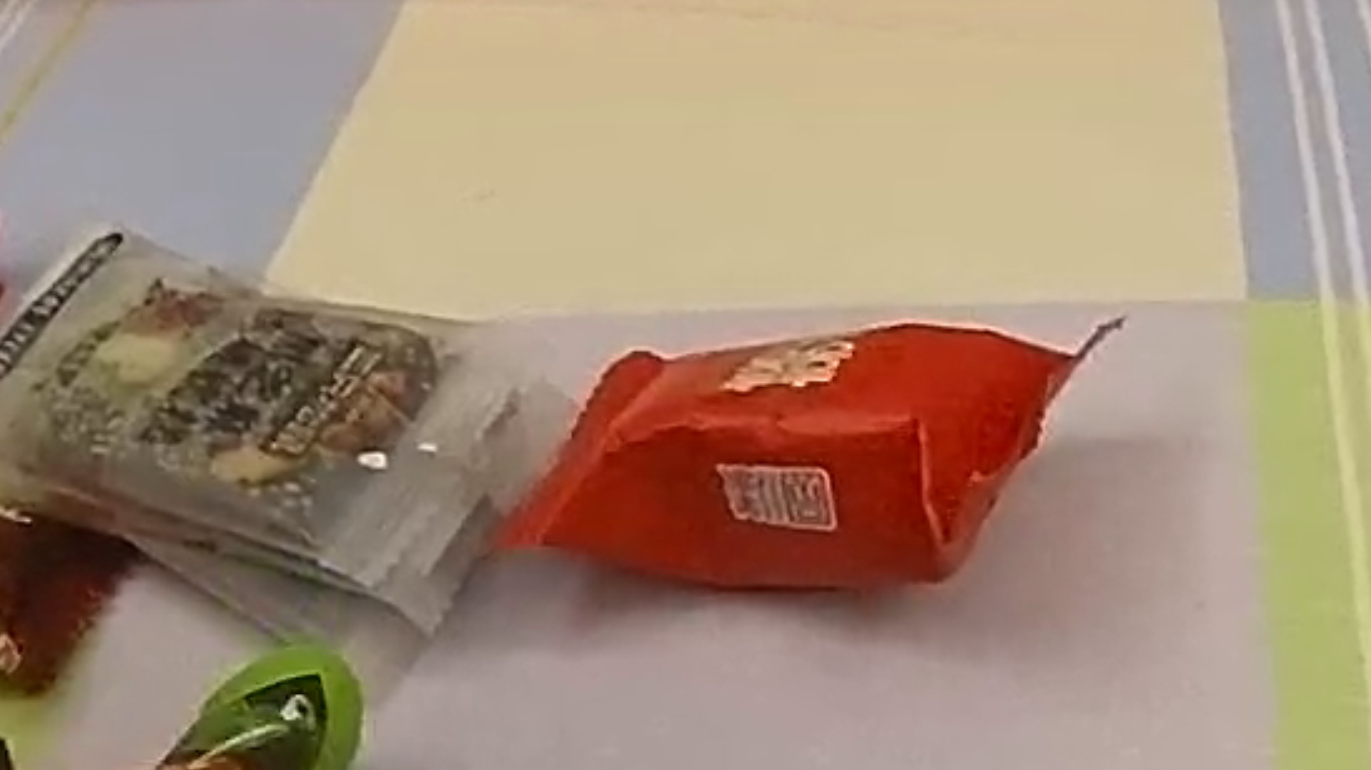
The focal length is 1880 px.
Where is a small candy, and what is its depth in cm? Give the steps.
Position in the image: (855, 457)
Endpoints: (805, 339), (805, 588)
Apparent size = 588 - 339 = 249 px
True size ≈ 2.8 cm
Depth = focal length × true size / apparent size = 1880 × 2.8 / 249 = 21.1 cm
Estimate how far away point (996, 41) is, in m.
0.303
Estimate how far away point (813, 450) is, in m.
0.204
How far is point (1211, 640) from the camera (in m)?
0.214
